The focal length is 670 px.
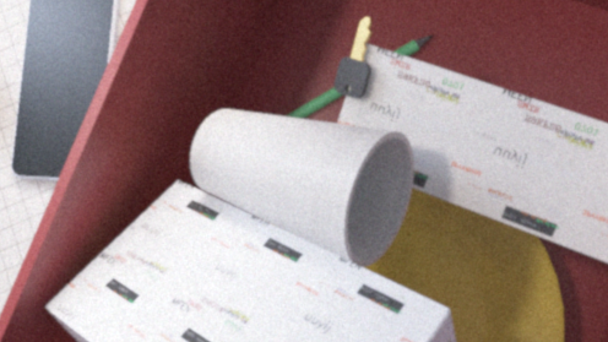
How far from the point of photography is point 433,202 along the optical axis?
444 millimetres

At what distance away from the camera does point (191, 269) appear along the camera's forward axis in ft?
1.09

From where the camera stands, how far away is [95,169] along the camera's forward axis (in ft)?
1.13

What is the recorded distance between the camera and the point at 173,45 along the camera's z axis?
0.37m

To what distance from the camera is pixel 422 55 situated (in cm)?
47.1

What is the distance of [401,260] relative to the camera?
17.78 inches

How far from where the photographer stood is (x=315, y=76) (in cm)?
48.4

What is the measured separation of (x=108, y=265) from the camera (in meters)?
0.35
